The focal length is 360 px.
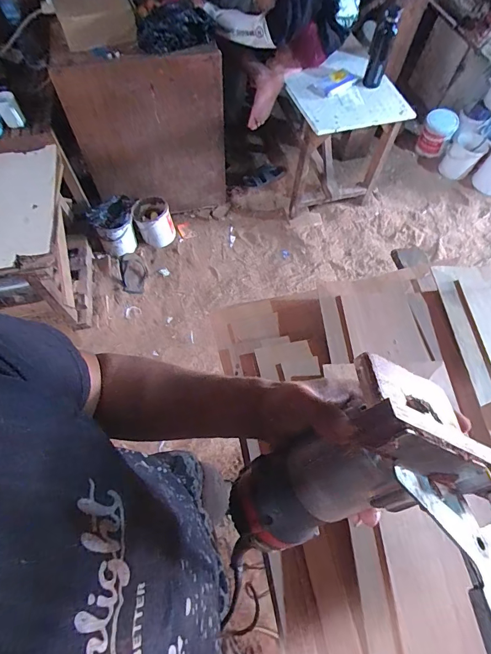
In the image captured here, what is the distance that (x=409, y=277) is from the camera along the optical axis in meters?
0.750

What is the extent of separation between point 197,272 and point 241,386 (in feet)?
4.872

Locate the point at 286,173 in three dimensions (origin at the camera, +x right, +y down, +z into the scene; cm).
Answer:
(23.0, -85.7, 201.3)

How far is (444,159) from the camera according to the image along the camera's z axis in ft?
6.665

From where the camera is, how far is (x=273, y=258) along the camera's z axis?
185.3cm

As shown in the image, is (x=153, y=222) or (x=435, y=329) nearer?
(x=435, y=329)

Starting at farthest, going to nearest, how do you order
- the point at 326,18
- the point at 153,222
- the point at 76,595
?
1. the point at 153,222
2. the point at 326,18
3. the point at 76,595

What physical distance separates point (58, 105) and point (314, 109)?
98.1cm

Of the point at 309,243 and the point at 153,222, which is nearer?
the point at 153,222

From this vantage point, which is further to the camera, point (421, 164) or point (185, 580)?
point (421, 164)

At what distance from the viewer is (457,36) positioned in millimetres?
1765

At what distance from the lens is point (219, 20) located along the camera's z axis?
46.97 inches

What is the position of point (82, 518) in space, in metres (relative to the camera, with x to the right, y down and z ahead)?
(-0.103, 0.120, 0.227)

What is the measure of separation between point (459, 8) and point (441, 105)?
519mm

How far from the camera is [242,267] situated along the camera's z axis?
1.816 meters

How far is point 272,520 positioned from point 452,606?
33.0 cm

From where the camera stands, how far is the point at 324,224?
75.44 inches

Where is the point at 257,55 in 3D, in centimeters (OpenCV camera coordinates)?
(4.5, -102.6, 136.1)

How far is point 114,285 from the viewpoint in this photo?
5.425ft

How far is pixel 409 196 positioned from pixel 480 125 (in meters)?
0.532

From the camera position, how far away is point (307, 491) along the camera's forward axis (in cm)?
27.7

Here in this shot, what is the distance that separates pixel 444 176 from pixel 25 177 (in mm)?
2100

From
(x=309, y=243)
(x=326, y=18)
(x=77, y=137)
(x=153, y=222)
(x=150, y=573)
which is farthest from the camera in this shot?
(x=309, y=243)
